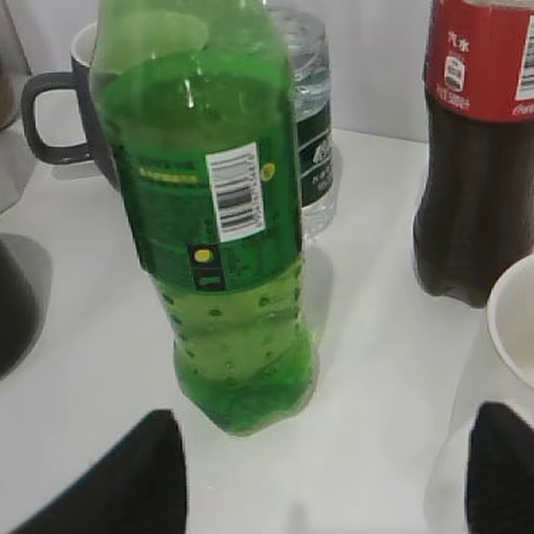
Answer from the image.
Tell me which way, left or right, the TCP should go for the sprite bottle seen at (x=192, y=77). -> left
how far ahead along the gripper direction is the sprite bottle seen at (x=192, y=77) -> 4.0 in
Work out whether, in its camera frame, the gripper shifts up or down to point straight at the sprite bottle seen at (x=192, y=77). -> up
